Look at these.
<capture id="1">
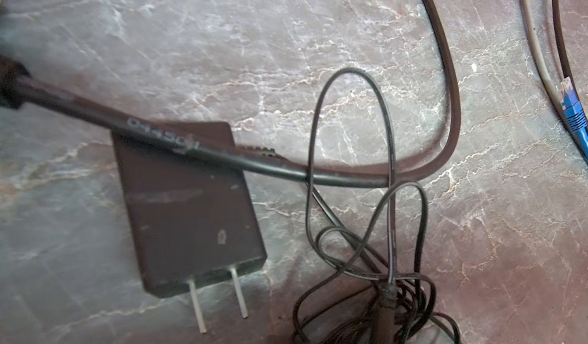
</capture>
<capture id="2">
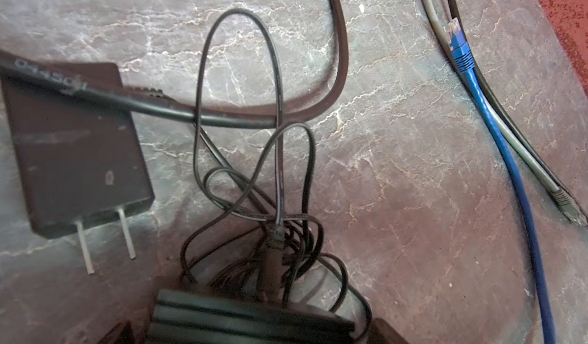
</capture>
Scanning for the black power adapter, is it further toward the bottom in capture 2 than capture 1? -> No.
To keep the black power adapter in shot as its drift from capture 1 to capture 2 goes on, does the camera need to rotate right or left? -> Left.
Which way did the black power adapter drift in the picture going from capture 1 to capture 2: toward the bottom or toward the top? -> Toward the top.
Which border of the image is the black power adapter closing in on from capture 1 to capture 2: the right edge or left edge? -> Left edge.
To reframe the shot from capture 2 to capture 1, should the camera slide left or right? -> Left.
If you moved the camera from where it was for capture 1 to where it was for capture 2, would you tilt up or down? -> Down.
